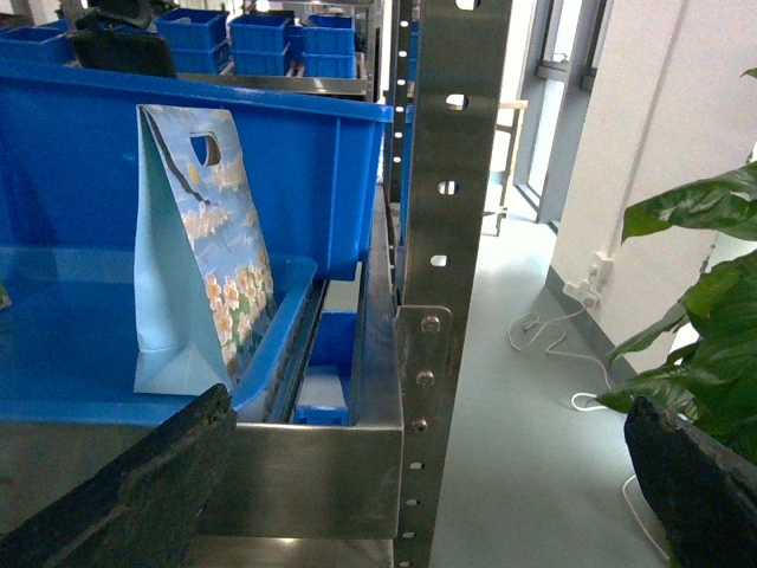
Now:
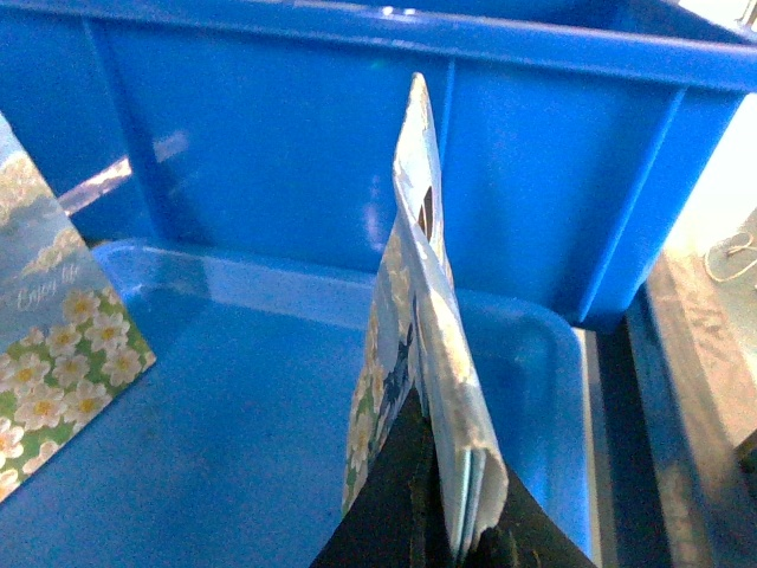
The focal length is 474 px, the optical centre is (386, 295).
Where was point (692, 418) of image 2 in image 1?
[376, 289]
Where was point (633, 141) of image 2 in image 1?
[326, 149]
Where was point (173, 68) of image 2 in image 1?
[41, 108]
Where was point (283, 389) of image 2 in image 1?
[117, 312]
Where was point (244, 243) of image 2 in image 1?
[88, 236]
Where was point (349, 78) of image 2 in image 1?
hidden
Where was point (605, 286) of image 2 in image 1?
[337, 244]
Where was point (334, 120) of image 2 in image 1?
hidden
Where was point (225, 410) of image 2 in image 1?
[70, 322]
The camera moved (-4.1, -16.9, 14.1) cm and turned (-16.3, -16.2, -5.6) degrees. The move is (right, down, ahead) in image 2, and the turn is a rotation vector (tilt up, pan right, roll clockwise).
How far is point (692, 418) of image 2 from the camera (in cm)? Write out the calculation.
In image 1: (376, 289)
Lens distortion: small
Corrected for the turn = (376, 289) rotated by (16.3, 16.2, 5.6) degrees = (524, 152)
Disparity in y = 152 - 418 = -266 px
Pixels from centre = 152 - 295 = -143 px
Depth = (focal length * move down - pixels from centre * move ahead) / disparity = (474 * (-16.9) - (-143) * 14.1) / (-266) = (-8010.6 - (-2016.3)) / (-266) = -5994.3 / (-266) = 22.5 cm
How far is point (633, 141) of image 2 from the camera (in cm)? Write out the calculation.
In image 1: (326, 149)
Lens distortion: small
Corrected for the turn = (326, 149) rotated by (16.3, 16.2, 5.6) degrees = (487, -20)
Disparity in y = -20 - 141 = -161 px
Pixels from centre = -20 - 295 = -315 px
Depth = (focal length * move down - pixels from centre * move ahead) / disparity = (474 * (-16.9) - (-315) * 14.1) / (-161) = (-8010.6 - (-4441.5)) / (-161) = -3569.1 / (-161) = 22.2 cm
